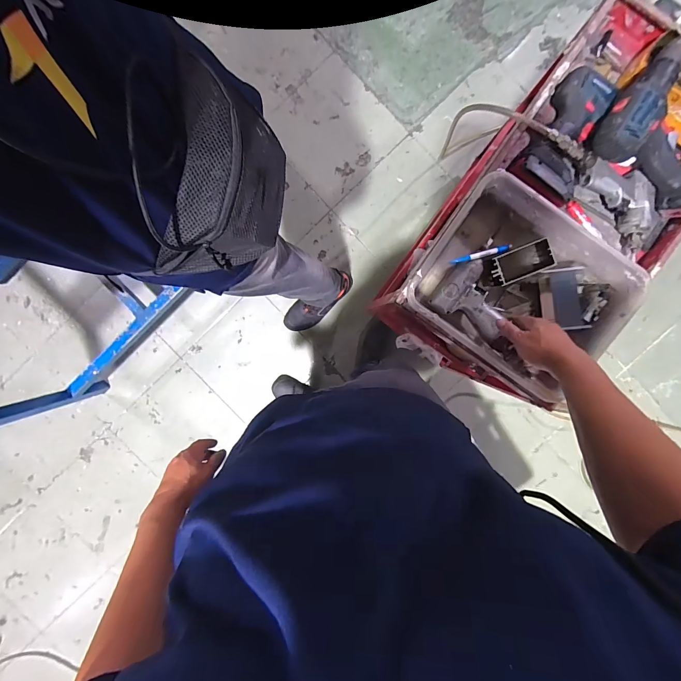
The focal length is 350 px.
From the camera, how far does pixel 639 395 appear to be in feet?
4.406

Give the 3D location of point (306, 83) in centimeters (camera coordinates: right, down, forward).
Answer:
(-12.7, -96.4, 130.6)

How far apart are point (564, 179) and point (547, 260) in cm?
13.6

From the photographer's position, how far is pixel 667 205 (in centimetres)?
61.8

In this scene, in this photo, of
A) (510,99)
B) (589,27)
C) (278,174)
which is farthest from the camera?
(510,99)

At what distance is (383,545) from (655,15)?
942 mm

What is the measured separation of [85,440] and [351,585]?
161.8 cm

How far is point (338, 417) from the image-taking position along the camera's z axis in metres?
0.332

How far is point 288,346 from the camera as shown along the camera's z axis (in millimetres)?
1353

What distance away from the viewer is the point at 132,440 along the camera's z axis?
1.393 metres

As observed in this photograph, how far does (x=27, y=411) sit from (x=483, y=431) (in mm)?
1578

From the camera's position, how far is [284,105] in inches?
51.37

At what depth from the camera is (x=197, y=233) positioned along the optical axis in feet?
1.339

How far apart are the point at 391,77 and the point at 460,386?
119.9cm

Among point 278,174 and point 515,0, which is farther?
point 515,0

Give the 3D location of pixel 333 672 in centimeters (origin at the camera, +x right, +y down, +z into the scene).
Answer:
(-0.3, 14.3, 15.0)

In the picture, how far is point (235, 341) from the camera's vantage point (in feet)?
4.460

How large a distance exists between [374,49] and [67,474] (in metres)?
2.028

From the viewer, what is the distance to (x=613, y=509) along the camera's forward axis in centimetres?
36.4

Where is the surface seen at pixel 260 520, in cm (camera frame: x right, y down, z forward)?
(-5.3, 12.0, 23.2)

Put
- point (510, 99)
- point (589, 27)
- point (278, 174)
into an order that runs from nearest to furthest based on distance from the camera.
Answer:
point (278, 174) < point (589, 27) < point (510, 99)

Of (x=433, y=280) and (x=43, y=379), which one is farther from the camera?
(x=43, y=379)

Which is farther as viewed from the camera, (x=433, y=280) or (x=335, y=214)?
(x=335, y=214)
